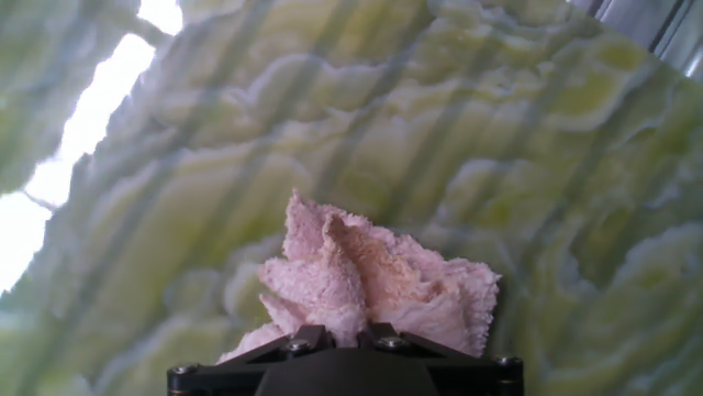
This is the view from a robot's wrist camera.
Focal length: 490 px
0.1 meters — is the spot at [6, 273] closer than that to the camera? no
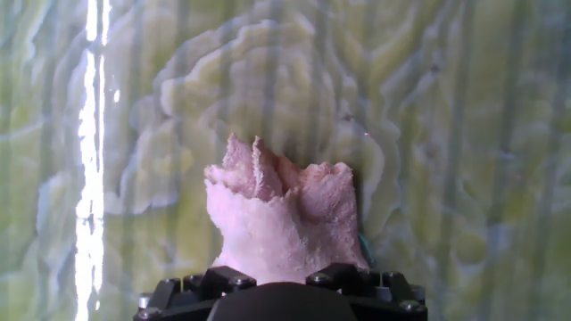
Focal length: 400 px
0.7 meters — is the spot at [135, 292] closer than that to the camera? yes
